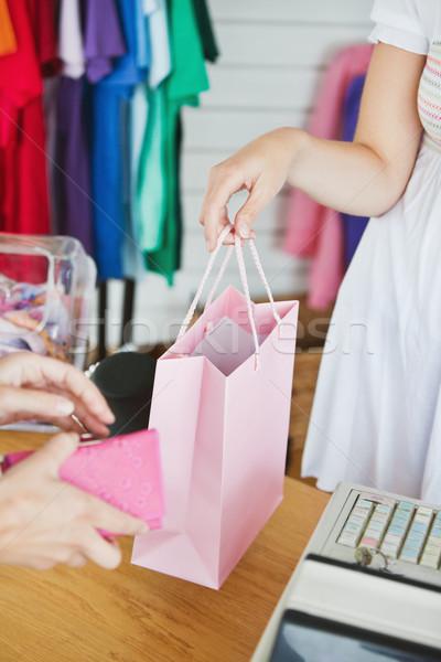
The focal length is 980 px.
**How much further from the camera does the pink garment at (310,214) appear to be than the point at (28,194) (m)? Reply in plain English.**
0.36 m.

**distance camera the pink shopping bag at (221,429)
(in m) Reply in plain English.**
The camera is 0.86 m from the pink shopping bag at (221,429).

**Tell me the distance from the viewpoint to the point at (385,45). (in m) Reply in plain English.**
1.06 m, roughly.

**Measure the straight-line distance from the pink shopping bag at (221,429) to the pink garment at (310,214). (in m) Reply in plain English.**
It comes to 1.39 m.

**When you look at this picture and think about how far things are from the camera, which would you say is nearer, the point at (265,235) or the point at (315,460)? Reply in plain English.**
The point at (315,460).

